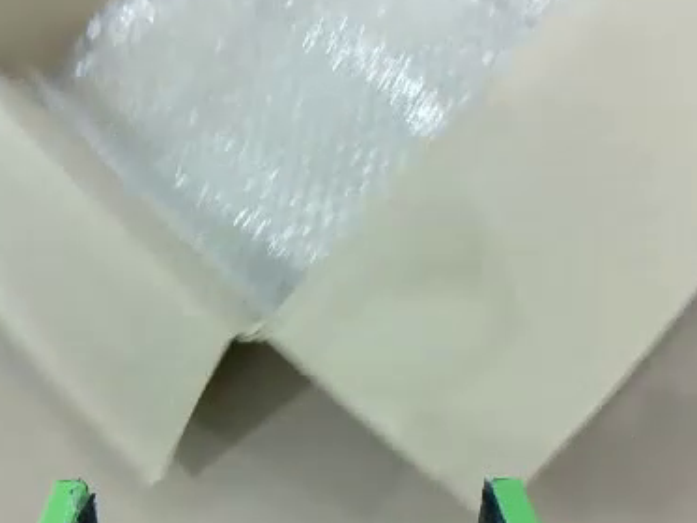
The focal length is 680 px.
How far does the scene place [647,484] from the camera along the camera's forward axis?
1.050ft

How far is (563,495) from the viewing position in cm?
32.5

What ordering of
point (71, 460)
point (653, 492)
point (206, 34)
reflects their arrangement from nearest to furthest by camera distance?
point (653, 492)
point (71, 460)
point (206, 34)

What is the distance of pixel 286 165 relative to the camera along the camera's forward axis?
368 millimetres

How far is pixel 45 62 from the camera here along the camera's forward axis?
411 millimetres

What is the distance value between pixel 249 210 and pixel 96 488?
18.2 cm

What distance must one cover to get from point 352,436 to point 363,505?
0.04 m

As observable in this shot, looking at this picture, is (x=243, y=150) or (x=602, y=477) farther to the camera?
(x=243, y=150)

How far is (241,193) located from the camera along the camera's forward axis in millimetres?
370

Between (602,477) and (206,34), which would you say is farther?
(206,34)

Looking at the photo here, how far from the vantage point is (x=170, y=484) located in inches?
13.80

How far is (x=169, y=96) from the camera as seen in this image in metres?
0.40

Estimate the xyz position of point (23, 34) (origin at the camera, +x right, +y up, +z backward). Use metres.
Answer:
(-0.208, 0.152, -0.388)

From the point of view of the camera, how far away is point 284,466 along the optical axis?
34.6cm

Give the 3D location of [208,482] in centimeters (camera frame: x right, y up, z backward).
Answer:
(-7.6, -12.0, -34.9)

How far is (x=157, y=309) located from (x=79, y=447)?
0.464 feet

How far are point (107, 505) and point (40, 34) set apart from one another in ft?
0.99

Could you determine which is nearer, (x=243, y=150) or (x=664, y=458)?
(x=664, y=458)

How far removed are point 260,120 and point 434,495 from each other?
22.8cm

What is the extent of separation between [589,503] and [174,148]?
1.002ft

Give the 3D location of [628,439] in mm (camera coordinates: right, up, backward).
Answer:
(149, -92, -328)

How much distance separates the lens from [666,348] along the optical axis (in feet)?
1.11

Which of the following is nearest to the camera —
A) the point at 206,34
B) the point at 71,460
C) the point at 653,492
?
the point at 653,492
